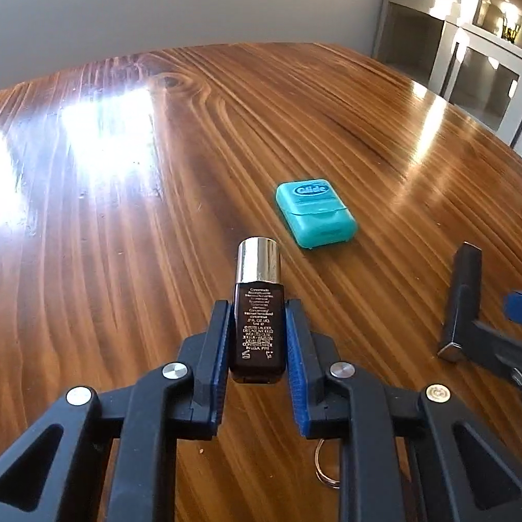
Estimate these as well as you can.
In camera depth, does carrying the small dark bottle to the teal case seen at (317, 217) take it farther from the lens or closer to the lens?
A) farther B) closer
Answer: A
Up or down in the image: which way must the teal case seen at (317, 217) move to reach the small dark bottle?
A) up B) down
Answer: B
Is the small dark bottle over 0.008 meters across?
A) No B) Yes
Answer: B
